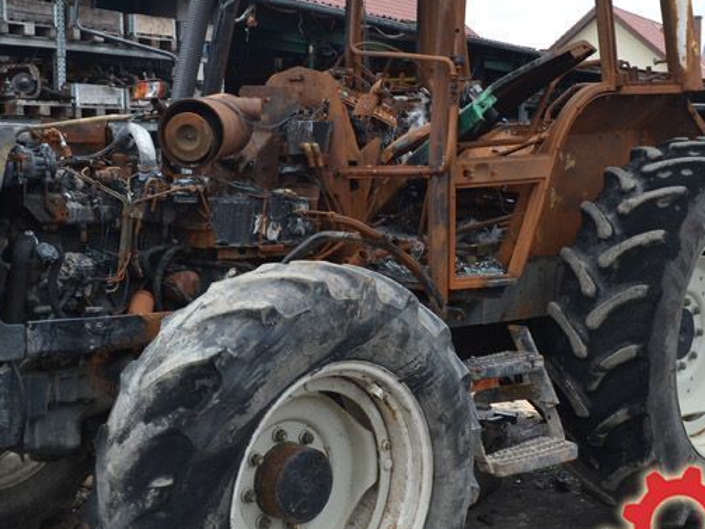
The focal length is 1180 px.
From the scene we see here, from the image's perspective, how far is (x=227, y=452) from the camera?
329 cm

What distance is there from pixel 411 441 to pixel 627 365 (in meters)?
1.32

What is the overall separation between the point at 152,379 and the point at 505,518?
2622 millimetres

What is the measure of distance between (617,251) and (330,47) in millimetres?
1870

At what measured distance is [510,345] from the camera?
16.9ft

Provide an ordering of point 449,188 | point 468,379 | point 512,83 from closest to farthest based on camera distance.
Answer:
point 468,379 → point 449,188 → point 512,83

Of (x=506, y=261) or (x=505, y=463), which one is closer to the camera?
(x=505, y=463)

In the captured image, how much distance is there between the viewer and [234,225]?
4383mm

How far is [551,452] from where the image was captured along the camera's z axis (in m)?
4.39

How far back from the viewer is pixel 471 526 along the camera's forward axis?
5.23 m

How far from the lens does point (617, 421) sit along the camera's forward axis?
477 cm

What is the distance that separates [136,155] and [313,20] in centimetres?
361

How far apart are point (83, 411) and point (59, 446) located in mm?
151

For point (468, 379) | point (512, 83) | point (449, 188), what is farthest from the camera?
point (512, 83)

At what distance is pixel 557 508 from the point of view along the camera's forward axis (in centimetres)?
554

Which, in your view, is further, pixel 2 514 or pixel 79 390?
pixel 2 514

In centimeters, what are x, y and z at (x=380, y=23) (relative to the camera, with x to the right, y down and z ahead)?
(14, -118, 573)

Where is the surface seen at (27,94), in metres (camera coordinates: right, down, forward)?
(-3.59, -1.87, 12.88)

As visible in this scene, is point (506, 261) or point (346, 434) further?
point (506, 261)

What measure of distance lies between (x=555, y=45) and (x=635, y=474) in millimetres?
2186

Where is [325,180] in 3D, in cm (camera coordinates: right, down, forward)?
(-11, -34, 472)

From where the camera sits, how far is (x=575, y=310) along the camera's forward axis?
490cm

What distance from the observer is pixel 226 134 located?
4337 mm
